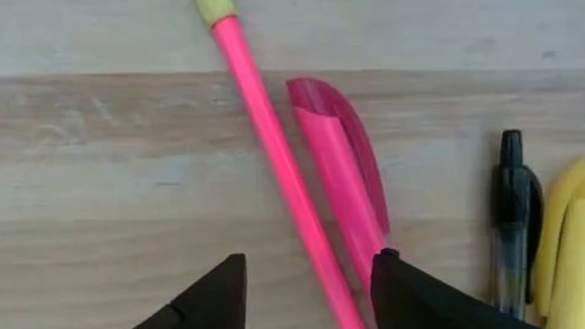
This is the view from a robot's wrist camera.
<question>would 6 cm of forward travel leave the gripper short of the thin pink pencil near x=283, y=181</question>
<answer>No.</answer>
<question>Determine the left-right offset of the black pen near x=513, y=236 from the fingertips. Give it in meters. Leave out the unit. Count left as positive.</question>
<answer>-0.069</answer>
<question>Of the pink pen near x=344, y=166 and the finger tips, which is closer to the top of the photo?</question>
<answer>The pink pen near x=344, y=166.</answer>
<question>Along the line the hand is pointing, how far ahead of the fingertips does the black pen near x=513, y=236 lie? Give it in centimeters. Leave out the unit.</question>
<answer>1.7</answer>
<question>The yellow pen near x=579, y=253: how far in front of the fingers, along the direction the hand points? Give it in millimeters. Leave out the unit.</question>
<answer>12</answer>
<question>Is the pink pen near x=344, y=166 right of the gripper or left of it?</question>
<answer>right</answer>
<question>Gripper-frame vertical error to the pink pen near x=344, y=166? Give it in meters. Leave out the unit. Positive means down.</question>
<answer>-0.022</answer>
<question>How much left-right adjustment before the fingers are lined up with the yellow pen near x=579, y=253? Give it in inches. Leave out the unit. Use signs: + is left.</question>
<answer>-3.4</answer>
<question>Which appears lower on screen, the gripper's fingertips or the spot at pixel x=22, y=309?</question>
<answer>The spot at pixel x=22, y=309.</answer>
